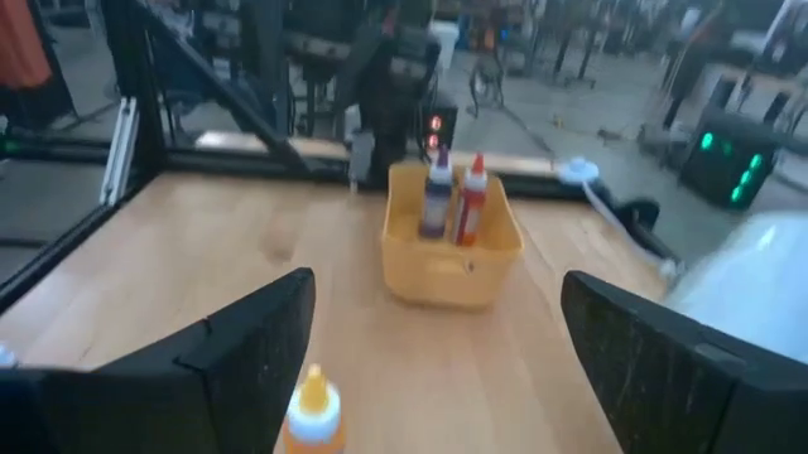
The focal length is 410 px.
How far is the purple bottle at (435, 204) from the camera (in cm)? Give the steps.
Actual span ≈ 11.1 cm
Edge pixels: (431, 237), (444, 146)
Span in the image = √((444 - 431)² + (237 - 146)²) = 92 px
Depth = focal length · actual span / span in the image = 410 · 11.1 / 92 = 49.5 cm
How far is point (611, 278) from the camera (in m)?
0.50
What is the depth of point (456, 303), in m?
0.41
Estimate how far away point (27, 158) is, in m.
0.59
